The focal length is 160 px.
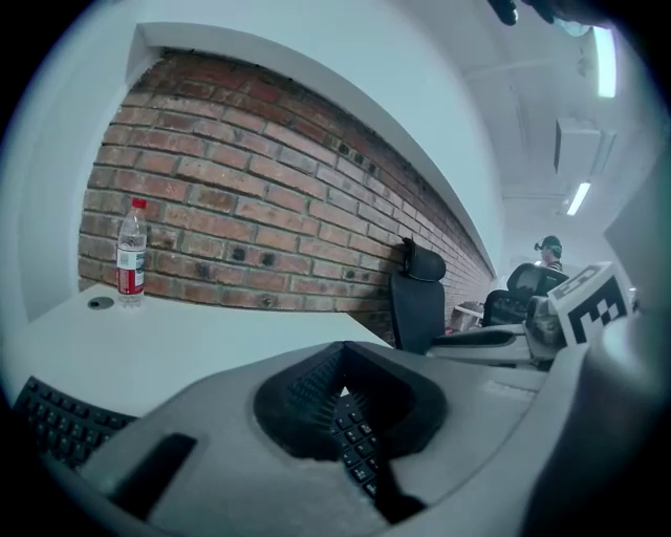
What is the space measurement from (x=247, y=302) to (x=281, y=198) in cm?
29.9

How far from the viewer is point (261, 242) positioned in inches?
15.43

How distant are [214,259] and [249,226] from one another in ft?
0.399

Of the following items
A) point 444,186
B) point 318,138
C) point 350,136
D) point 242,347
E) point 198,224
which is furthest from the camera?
point 444,186

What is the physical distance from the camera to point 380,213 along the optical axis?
592 mm

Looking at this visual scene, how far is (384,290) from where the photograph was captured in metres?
0.686

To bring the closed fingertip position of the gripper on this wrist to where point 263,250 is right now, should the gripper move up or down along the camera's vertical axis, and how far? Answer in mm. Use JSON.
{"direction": "up", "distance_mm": 100}

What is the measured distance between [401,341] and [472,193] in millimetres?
1058

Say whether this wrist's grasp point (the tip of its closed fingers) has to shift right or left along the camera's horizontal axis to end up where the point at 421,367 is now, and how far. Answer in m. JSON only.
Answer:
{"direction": "right", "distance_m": 0.032}

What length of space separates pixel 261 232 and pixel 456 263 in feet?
4.654

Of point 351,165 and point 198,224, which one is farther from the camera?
point 351,165

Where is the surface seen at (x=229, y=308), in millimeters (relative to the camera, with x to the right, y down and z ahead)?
(-295, 111, 368)

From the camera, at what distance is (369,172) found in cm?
52.9

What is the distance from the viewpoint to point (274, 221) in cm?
39.9

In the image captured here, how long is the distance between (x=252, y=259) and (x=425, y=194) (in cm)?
85.3

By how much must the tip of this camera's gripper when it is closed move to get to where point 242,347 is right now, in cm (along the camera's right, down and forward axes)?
(-18.8, 9.6, 14.1)

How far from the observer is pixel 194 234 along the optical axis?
29.8 cm

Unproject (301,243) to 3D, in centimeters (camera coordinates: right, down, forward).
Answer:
(-11.0, -6.9, 45.1)

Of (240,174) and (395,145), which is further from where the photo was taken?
(395,145)

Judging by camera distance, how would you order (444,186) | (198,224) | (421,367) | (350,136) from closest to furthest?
(421,367) → (198,224) → (350,136) → (444,186)

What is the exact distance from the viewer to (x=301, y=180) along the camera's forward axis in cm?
41.3

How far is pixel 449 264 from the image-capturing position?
106.1 cm

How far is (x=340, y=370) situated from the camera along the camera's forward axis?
0.097 metres

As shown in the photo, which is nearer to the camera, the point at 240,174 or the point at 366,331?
the point at 240,174

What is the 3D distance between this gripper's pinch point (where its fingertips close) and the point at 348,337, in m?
0.331

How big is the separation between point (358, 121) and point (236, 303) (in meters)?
0.712

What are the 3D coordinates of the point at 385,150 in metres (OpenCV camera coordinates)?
(0.187, -0.476, 0.545)
